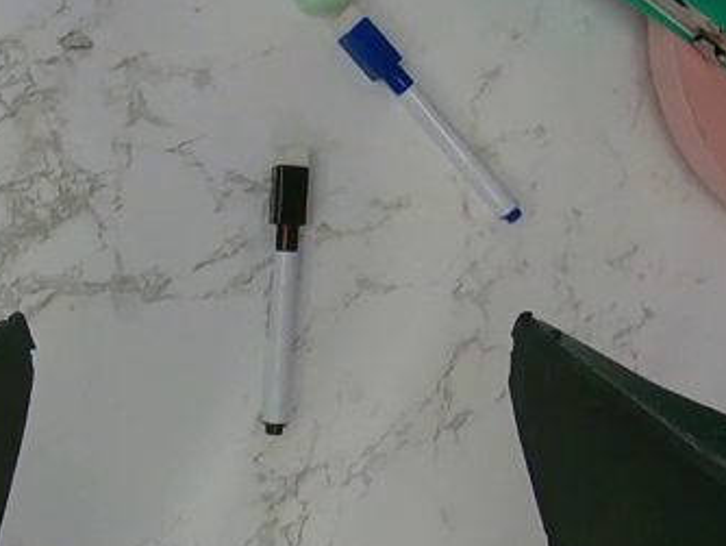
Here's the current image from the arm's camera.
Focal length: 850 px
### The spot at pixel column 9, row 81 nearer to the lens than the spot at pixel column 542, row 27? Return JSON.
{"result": true}

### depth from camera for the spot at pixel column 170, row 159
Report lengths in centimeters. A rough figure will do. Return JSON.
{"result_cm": 32}

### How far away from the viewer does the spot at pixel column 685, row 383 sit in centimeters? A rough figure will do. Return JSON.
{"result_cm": 39}

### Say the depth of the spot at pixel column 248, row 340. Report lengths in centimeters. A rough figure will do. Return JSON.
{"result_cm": 33}

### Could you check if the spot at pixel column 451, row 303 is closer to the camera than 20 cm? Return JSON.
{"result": false}

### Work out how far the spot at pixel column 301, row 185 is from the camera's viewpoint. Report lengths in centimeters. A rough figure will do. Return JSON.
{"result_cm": 33}

